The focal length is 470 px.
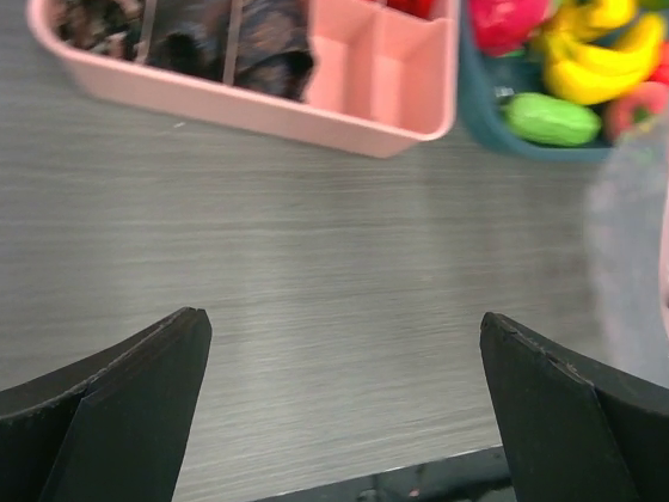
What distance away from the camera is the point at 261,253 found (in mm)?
409

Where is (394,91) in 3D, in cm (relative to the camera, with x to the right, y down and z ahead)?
(6.1, -16.0, 47.3)

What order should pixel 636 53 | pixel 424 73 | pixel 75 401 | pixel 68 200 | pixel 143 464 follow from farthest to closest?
pixel 636 53
pixel 424 73
pixel 68 200
pixel 143 464
pixel 75 401

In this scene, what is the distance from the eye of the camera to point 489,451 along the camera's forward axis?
0.462 m

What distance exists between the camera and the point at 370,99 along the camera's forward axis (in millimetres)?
405

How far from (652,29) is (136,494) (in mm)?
647

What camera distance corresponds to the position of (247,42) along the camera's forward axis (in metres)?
0.352

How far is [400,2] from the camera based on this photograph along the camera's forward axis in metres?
0.419

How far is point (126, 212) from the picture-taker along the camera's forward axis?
37.8 centimetres

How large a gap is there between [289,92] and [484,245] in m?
0.254

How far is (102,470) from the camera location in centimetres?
8.7

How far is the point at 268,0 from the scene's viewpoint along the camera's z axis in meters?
0.355

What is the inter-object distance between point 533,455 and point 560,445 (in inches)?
0.66

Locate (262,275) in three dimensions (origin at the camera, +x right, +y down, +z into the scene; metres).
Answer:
(-0.062, 0.021, 0.407)

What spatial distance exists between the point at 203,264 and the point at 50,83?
0.599 ft

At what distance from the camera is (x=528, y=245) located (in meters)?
0.505

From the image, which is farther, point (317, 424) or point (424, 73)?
point (424, 73)

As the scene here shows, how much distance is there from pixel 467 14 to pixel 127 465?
44.9cm

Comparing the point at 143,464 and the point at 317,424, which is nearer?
the point at 143,464

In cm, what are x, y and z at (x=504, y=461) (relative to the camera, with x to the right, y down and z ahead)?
(17.4, 21.6, 46.7)

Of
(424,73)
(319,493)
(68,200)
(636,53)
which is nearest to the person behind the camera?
(68,200)

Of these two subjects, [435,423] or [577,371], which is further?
[435,423]

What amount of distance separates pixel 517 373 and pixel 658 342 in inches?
8.57
